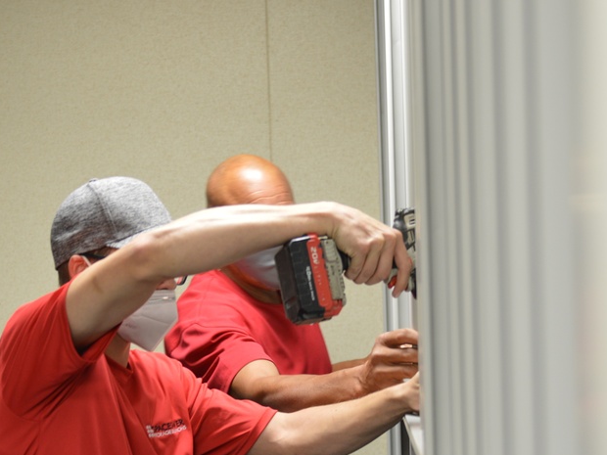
The gray baseball cap is at a depth of 2.2 meters.
The cordless drill lies at roughly 2.0 meters from the camera.
The estimated depth of the white face mask located at 151,320 from the camera is 2.3 meters.
Between point 326,250 and point 243,376, the greater distance from the camera belongs to point 243,376.
Point 219,346 appears at a camera distance of 2.6 meters.
The vector from the white face mask located at 151,320 to the gray baseball cap located at 105,216 has a length of 0.2 meters.
